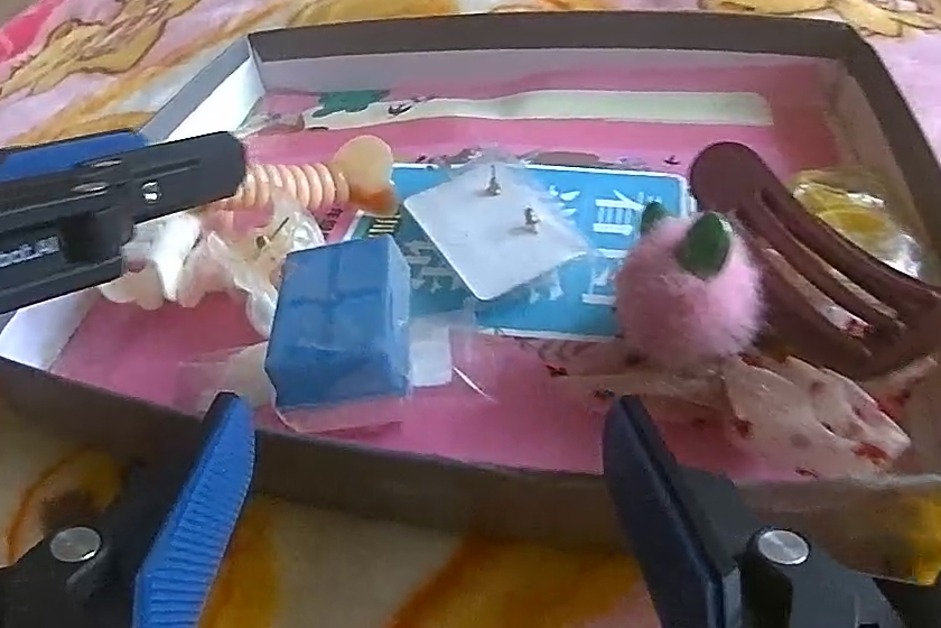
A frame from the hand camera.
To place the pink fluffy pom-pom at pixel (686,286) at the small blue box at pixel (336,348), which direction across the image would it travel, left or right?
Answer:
left
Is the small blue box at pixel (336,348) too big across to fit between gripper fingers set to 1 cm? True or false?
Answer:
true
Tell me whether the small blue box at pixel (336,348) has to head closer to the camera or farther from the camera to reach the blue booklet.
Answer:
farther
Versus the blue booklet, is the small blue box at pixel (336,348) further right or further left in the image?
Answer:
left
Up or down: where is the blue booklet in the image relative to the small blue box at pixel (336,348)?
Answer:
up
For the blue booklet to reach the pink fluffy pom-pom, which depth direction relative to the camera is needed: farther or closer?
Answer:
closer
